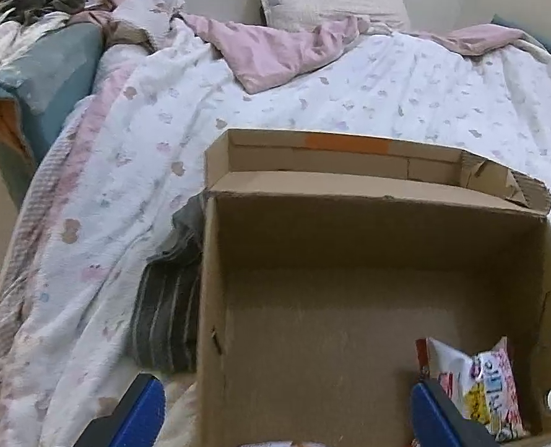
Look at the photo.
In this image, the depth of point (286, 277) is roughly 336mm.
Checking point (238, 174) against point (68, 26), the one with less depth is point (238, 174).
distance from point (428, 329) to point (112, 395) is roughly 283mm
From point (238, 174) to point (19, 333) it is 273mm.
